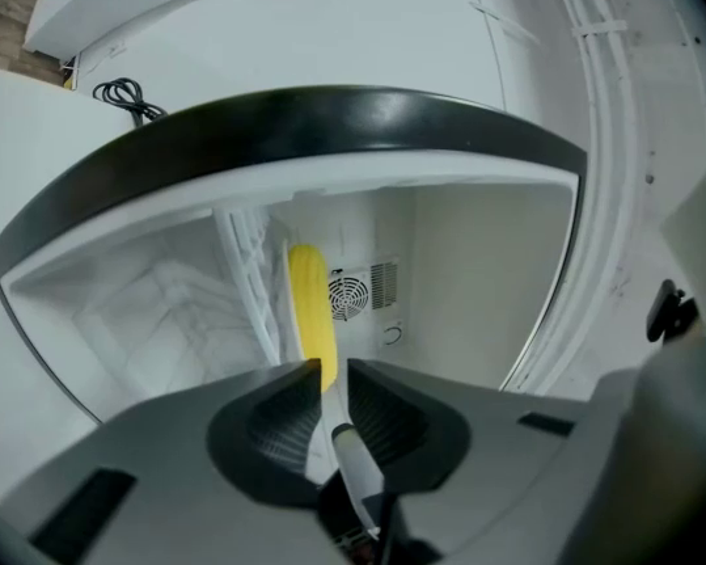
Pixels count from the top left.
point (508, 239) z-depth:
16.5 cm
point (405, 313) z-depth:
38.3 cm
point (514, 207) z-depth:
14.7 cm
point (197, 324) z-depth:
26.0 cm
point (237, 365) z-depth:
33.2 cm
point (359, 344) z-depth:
39.0 cm
